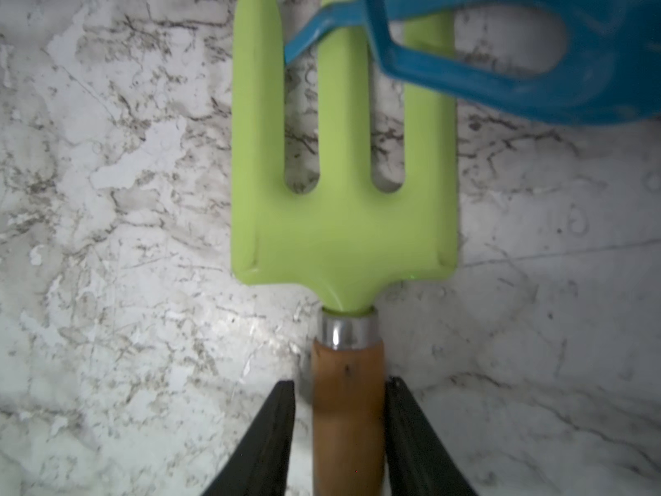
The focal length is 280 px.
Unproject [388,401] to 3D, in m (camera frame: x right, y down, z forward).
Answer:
(0.018, 0.045, 0.088)

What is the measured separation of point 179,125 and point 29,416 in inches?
5.79

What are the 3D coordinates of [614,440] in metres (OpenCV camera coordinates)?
(0.089, 0.056, 0.086)

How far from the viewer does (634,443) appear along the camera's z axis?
0.085 metres

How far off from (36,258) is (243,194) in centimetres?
11.3

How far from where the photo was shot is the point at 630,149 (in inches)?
3.08

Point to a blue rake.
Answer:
(595, 87)

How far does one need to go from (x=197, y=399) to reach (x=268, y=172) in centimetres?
9.1

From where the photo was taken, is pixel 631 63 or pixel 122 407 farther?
pixel 122 407

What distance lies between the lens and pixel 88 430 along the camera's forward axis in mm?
130

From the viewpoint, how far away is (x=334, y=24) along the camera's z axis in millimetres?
82

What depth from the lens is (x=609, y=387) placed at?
0.085 metres

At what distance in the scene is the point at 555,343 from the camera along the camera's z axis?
8.7 cm

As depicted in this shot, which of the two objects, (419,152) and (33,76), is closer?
(419,152)

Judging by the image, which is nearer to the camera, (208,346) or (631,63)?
(631,63)

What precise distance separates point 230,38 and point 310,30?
3.6cm

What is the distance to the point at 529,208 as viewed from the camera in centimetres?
8.5

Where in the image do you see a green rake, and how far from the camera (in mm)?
[343, 227], 85 mm

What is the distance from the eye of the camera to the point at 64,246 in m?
0.124
